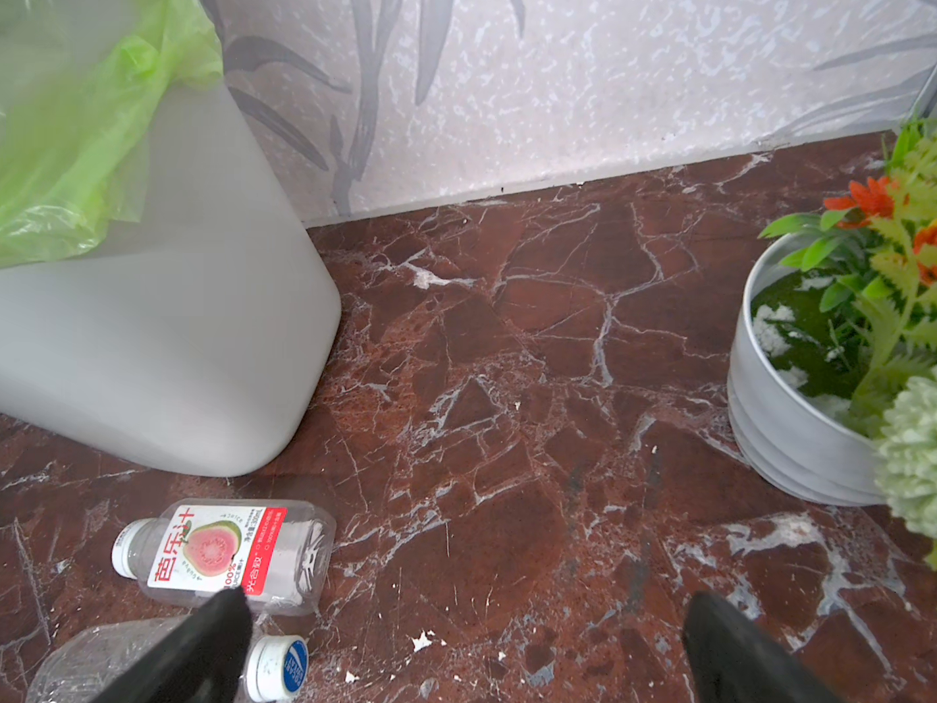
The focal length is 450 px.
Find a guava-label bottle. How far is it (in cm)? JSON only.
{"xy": [216, 543], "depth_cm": 30.0}
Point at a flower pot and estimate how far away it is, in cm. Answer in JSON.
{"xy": [808, 456], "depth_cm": 21.1}
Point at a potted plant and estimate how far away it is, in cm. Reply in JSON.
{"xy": [901, 258], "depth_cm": 16.5}
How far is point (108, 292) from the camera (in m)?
0.223
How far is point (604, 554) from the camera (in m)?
0.284
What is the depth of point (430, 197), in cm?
53.4
